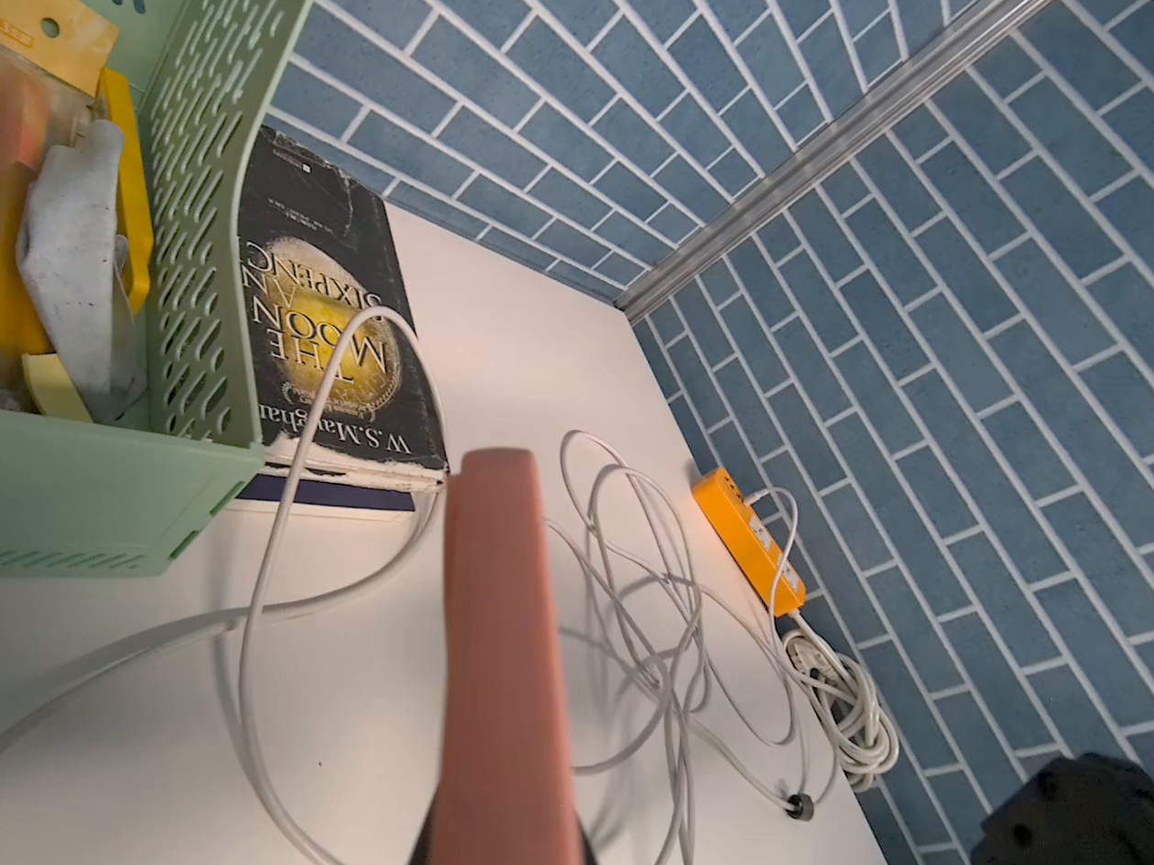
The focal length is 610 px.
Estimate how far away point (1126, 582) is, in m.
0.539
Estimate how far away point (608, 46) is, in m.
0.482
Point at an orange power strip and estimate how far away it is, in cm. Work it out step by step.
Position in the image: (741, 530)
Endpoints: (705, 477), (795, 609)
Size in the image = √((795 - 705)² + (609 - 477)²) = 160 px
Real size ≈ 16.2 cm
Depth = focal length × real size / size in the image = 610 × 16.2 / 160 = 61.8 cm
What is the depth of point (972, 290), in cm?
61.9
